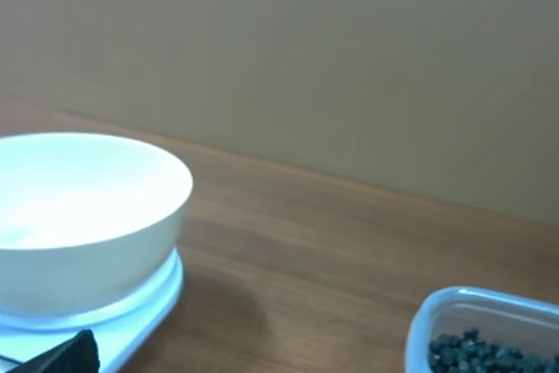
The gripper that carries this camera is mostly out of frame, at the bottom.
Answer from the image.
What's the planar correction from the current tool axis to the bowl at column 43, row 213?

23.3 centimetres to the left, 11.0 centimetres down.

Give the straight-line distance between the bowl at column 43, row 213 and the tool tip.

About 37.1 centimetres.

